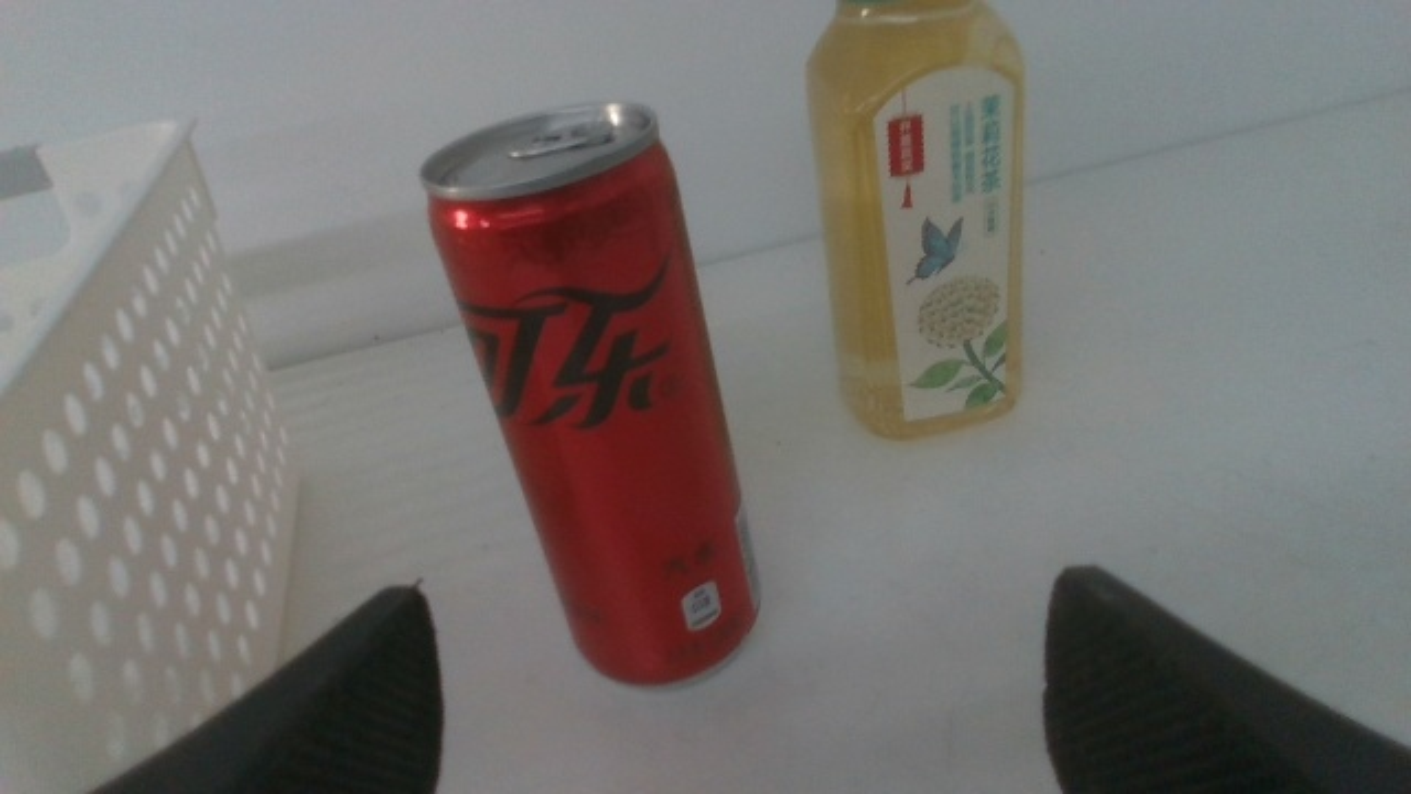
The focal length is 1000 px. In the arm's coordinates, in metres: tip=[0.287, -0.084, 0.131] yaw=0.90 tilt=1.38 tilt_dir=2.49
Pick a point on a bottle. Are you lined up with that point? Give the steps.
Bottle: at (913, 62)
Going straight down, the gripper lands: below the picture
Gap right in the picture ≈ 0.059 m
Gap up in the picture ≈ 0.207 m
Picture right, in the arm's axes = (cos(yaw), sin(yaw)) = (cos(0.90), sin(0.90)) = (0.622, 0.783)
Picture up, in the arm's axes = (-sin(yaw), cos(yaw)) = (-0.783, 0.622)
Move = gap right · picture right + gap up · picture up = 0.059 · (0.622, 0.783) + 0.207 · (-0.783, 0.622) = (-0.125, 0.175) m
Goal = tip + move = (0.287, -0.084) + (-0.125, 0.175) = (0.162, 0.091) m
Distance to move = √((-0.125)² + 0.175²) = 0.215 m
Lined up (within 0.02 m)? 0.215 ≥ 0.02, so no
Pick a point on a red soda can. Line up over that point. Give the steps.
Red soda can: at (556, 199)
Going straight down, the gripper lands: below the picture
Gap right in the picture ≈ -0.031 m
Gap up in the picture ≈ 0.102 m
Picture right, in the arm's axes = (cos(yaw), sin(yaw)) = (cos(0.90), sin(0.90)) = (0.622, 0.783)
Picture up, in the arm's axes = (-sin(yaw), cos(yaw)) = (-0.783, 0.622)
Move = gap right · picture right + gap up · picture up = -0.031 · (0.622, 0.783) + 0.102 · (-0.783, 0.622) = (-0.099, 0.039) m
Goal = tip + move = (0.287, -0.084) + (-0.099, 0.039) = (0.188, -0.045) m
Distance to move = √((-0.099)² + 0.039²) = 0.106 m
Lined up before moving (within 0.02 m)? 0.106 ≥ 0.02, so no
